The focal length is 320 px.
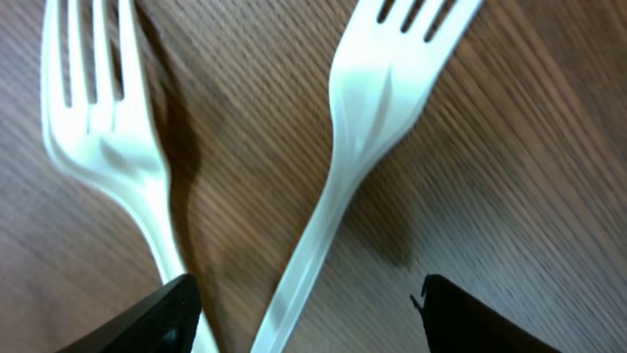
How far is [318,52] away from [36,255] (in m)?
0.120

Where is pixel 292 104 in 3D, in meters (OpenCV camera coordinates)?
(-0.006, -0.021, 0.092)

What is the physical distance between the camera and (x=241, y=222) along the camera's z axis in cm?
10.6

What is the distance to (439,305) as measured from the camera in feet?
0.281

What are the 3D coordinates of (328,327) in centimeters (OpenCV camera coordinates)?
(0.6, 5.7, 12.0)

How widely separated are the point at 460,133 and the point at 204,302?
10.5cm

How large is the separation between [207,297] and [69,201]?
0.057 metres

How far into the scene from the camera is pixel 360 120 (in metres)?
0.088

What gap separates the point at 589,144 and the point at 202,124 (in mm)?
116

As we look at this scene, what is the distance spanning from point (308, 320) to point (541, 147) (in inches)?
3.84

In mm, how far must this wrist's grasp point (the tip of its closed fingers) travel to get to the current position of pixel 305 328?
35

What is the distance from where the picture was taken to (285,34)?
0.282 feet

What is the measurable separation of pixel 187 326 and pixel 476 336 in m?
0.074

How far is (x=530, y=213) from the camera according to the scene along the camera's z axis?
4.04 inches

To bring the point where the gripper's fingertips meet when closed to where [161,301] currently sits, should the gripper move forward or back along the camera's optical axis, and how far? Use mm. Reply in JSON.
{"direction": "back", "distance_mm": 21}

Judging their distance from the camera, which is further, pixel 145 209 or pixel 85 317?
pixel 85 317

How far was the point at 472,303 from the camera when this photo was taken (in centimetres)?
7.3

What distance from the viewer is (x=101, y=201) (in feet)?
0.341

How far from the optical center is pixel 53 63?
0.270 ft

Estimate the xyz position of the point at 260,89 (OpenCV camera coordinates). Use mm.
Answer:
(-15, -25, 91)

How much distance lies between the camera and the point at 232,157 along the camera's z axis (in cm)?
9.8

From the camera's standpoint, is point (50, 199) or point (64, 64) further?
point (50, 199)

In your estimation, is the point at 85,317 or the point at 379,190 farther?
the point at 85,317

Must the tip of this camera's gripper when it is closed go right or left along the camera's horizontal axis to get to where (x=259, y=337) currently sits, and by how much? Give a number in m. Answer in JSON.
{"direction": "left", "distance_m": 0.020}

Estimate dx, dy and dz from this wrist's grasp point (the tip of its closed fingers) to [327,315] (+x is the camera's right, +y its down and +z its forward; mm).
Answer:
(6, 18, 23)
